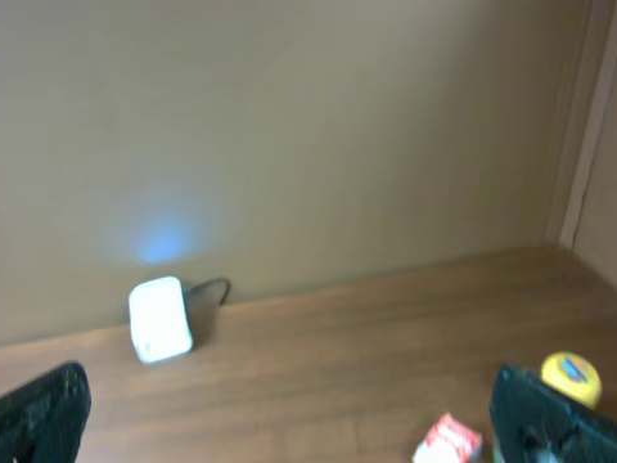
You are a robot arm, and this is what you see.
Question: I need to know: is point [440, 351] nearer the camera than point [350, 300] is?
Answer: Yes

Question: what is distance of point [359, 383] to the camera
Round it.
Answer: It's roughly 25 inches from the lens.

Question: Point [255, 129] is how far from the camera? Round it.
Answer: Estimated at 26 inches.

